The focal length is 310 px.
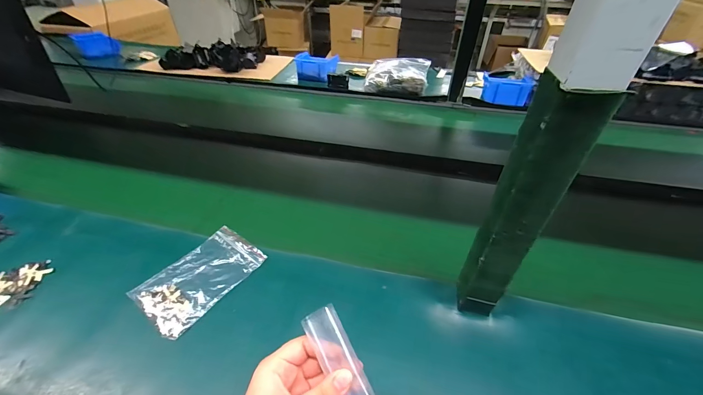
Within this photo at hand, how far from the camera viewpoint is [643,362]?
36.4 centimetres

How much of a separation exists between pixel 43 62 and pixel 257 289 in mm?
779

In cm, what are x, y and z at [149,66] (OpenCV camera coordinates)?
(-67.2, -43.7, 101.8)

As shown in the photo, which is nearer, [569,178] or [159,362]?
[569,178]

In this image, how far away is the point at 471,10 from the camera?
0.72 meters

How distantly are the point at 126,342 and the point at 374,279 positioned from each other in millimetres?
313

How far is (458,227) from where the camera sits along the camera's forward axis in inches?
19.14

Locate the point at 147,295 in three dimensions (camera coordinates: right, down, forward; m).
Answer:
(-0.271, 0.130, 0.406)

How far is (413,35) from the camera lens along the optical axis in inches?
86.24

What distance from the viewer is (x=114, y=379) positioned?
1.097 ft

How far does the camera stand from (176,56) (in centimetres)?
102.2

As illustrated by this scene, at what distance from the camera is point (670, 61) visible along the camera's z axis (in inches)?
29.03

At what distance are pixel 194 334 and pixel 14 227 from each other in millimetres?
376

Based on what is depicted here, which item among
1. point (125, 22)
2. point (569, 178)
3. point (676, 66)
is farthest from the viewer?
point (125, 22)

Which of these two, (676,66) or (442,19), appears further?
(442,19)

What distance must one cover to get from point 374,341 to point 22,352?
0.41 meters

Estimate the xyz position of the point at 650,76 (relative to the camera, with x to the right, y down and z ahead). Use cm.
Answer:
(72.9, -29.5, 74.6)

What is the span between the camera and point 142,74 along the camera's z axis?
3.097 ft

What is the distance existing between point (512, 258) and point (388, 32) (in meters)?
2.38

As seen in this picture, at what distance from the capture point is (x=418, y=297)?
1.355 feet

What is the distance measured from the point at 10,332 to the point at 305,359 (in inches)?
15.03

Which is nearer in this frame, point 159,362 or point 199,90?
point 159,362

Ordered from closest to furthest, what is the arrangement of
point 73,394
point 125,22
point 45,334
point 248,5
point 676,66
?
point 73,394, point 45,334, point 676,66, point 125,22, point 248,5
